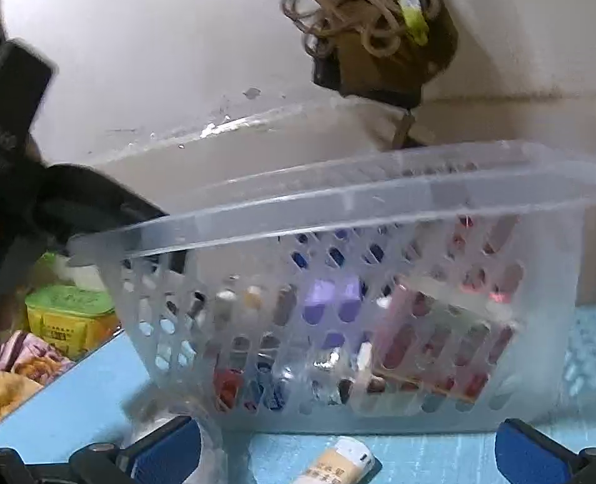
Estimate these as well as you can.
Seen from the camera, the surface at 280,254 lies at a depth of 19.0 cm.
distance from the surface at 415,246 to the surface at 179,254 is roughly 10.4 cm
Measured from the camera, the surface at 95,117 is 107.2 cm away.
